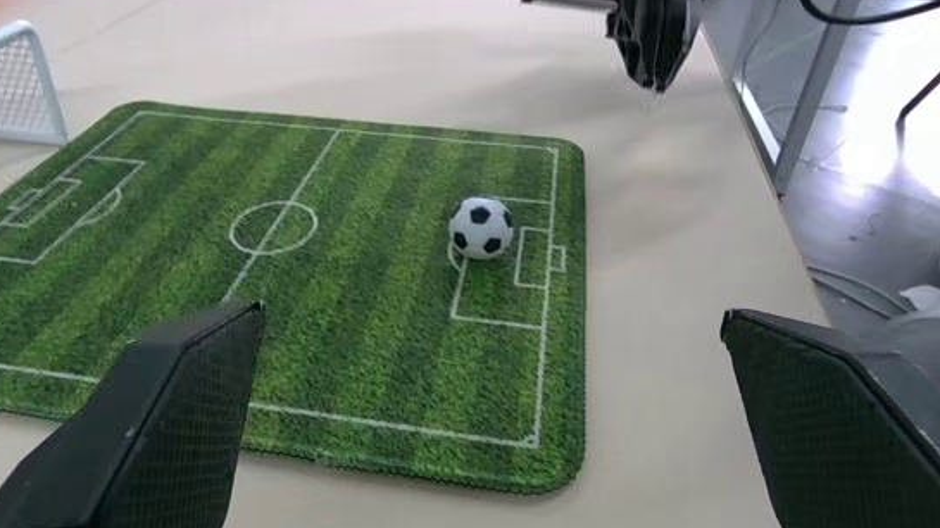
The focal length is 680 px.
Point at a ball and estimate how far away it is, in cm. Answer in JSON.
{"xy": [482, 228], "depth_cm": 23.7}
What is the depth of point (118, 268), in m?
0.240
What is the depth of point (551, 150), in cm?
31.7
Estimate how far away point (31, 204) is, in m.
0.271
